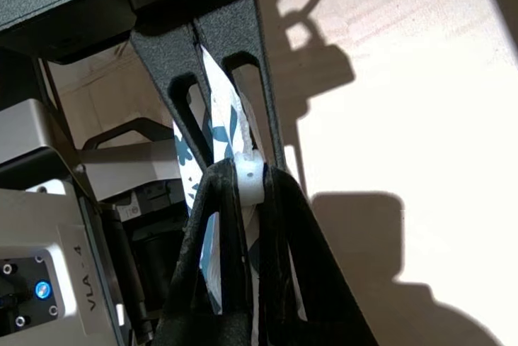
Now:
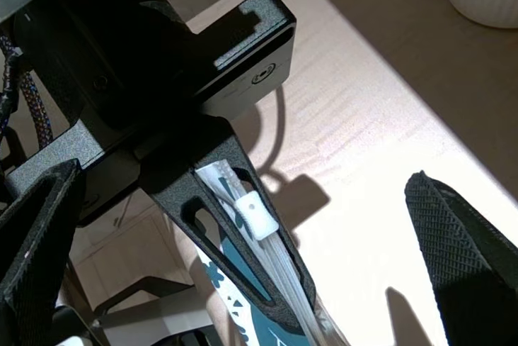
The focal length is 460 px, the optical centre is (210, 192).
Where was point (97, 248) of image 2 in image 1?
[96, 76]
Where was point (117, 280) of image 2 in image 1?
[112, 114]
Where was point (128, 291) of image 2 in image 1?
[121, 129]
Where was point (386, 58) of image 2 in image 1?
out of view
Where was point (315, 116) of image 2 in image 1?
out of view
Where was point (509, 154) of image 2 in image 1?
out of view
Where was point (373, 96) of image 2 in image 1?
out of view
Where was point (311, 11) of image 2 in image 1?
out of view
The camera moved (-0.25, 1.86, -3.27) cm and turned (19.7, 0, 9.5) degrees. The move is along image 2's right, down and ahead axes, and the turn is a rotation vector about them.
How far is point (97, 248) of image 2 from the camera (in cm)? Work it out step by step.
Match in image 1: (96, 76)
Lens distortion: small
Without the rotation = (96, 76) rotated by (-19.7, 0, -9.5) degrees = (94, 256)
Disparity in y = 256 - 248 = 8 px, too small to triangulate
Depth ≈ 124.5 cm
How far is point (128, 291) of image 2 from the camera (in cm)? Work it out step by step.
Match in image 1: (121, 129)
Lens distortion: small
Without the rotation = (121, 129) rotated by (-19.7, 0, -9.5) degrees = (123, 304)
Disparity in y = 304 - 291 = 13 px
Pixels from centre = 304 - 192 = 112 px
Depth = (focal length × move down - pixels from centre × move ahead) / disparity = (460 × 1.86 - 112 × (-3.27)) / 13 = (855.6 - (-366.24)) / 13 = 1221.84 / 13 = 94.0 cm
